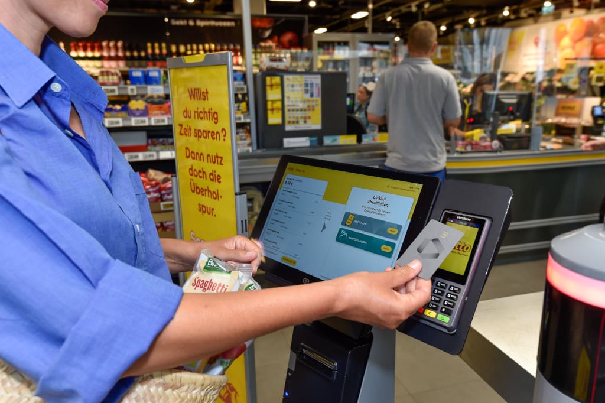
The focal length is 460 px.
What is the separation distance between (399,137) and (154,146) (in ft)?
6.46

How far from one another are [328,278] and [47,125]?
0.65m

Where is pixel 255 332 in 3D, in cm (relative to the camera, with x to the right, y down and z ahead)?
(-6, 18, 64)

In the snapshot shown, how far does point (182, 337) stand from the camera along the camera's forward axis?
585mm

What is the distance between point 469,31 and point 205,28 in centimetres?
317

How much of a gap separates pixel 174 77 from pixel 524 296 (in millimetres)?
1603

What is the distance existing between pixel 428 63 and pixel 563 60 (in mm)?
5167

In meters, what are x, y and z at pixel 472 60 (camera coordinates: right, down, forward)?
(1.91, -1.58, 5.21)

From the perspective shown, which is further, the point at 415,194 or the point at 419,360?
the point at 419,360

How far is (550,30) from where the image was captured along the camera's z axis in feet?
29.6

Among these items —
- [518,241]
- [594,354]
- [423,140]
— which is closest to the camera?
[594,354]

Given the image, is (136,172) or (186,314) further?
(136,172)

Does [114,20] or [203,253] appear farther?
[114,20]

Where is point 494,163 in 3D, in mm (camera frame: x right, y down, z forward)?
(1640, -326, 3973)

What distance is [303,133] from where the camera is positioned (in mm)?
3379

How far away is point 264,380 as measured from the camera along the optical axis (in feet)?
8.48

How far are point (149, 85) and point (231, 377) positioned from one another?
2558 mm

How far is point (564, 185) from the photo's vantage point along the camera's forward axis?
427 cm

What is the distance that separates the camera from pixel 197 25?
581 centimetres

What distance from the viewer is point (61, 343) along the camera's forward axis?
1.77 ft

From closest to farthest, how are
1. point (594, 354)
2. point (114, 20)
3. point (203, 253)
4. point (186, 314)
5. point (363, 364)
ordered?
point (186, 314) < point (594, 354) < point (203, 253) < point (363, 364) < point (114, 20)

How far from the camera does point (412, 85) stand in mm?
3389

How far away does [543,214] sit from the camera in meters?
4.23
